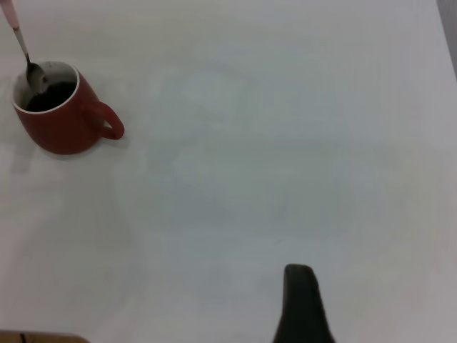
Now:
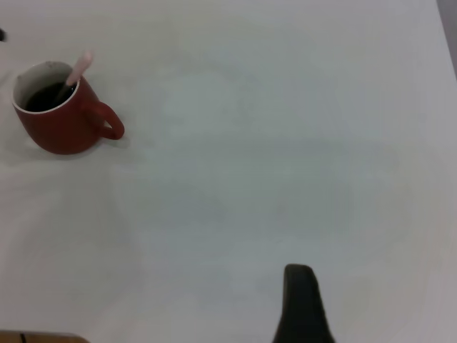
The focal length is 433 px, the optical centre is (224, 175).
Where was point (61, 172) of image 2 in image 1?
[61, 172]
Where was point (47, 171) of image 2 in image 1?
[47, 171]
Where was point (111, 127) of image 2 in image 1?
[110, 127]
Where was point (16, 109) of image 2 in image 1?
[16, 109]
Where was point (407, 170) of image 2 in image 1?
[407, 170]
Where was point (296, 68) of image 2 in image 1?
[296, 68]
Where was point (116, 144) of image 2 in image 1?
[116, 144]
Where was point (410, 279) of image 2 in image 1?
[410, 278]
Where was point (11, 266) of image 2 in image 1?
[12, 266]
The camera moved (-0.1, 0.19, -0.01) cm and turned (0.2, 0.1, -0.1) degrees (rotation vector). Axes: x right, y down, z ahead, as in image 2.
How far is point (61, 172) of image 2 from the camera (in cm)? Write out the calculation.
In image 1: (61, 172)
Lens distortion: small
Without the rotation = (61, 172) rotated by (-0.2, -0.1, 0.1) degrees = (60, 173)
Disparity in x = 60 - 61 = -1 px, too small to triangulate
Depth: about 56.0 cm
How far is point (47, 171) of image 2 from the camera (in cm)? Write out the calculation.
In image 1: (47, 171)
Lens distortion: small
Without the rotation = (47, 171) rotated by (-0.2, -0.1, 0.1) degrees = (46, 172)
Disparity in x = 46 - 47 = -1 px, too small to triangulate
Depth: about 56.2 cm
